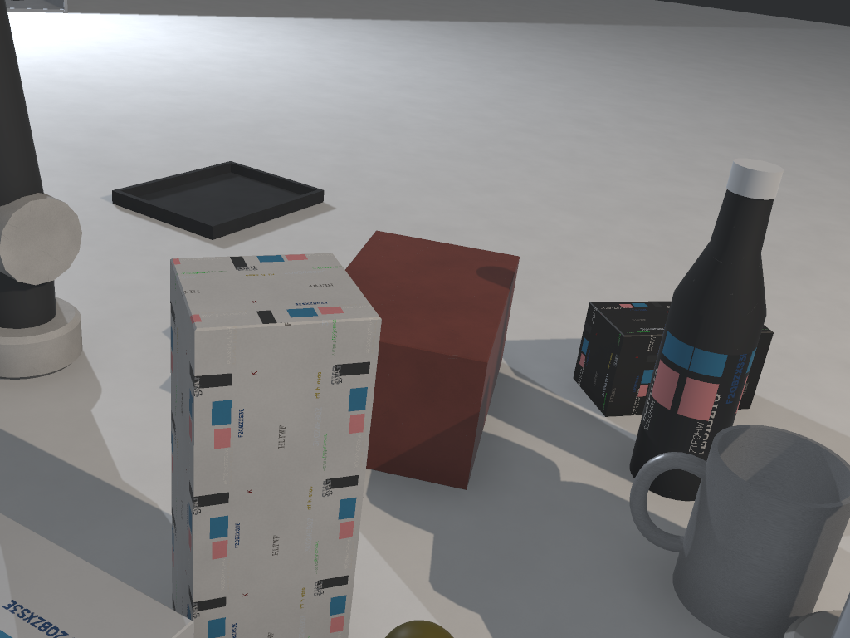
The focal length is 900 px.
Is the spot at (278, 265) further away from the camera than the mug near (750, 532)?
no
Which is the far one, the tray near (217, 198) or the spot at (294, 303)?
the tray near (217, 198)
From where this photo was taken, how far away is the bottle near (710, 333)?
56.8 centimetres
